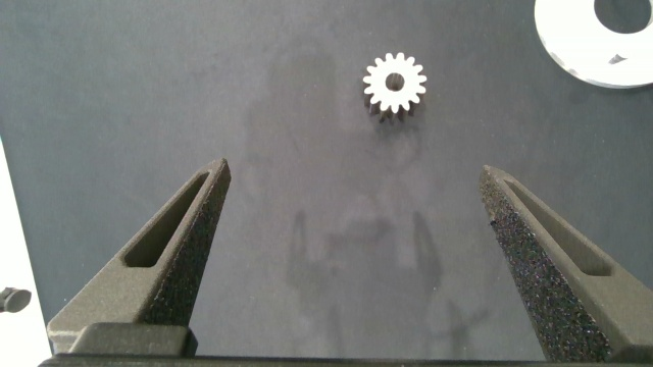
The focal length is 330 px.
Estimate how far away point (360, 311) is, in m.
0.282
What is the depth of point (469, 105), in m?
0.293
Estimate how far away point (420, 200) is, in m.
0.288
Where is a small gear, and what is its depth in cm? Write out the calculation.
Pixel: (395, 81)
Opposite edges: (390, 53), (400, 118)
Apparent size = sqrt((400 - 390)**2 + (118 - 53)**2) = 66 px
Physical size ~ 5.6 cm
Distance = focal length * physical size / apparent size = 330 * 5.6 / 66 = 28.0 cm
